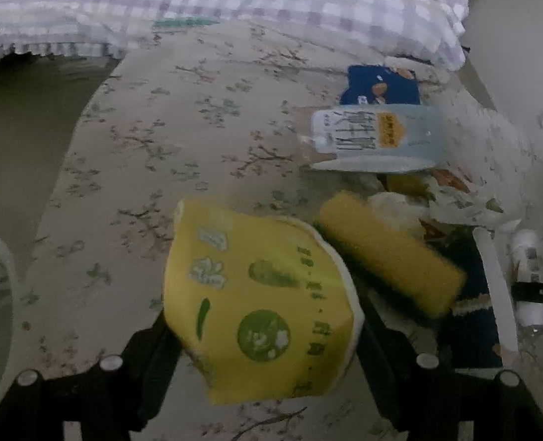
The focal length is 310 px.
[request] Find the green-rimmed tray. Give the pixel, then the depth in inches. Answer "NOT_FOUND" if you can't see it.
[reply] NOT_FOUND
[request] Where in the image do you see the yellow snack bag, and how far from the camera (in inches)? Answer "NOT_FOUND" if you can't see it.
[reply] (260, 305), 3.5 inches
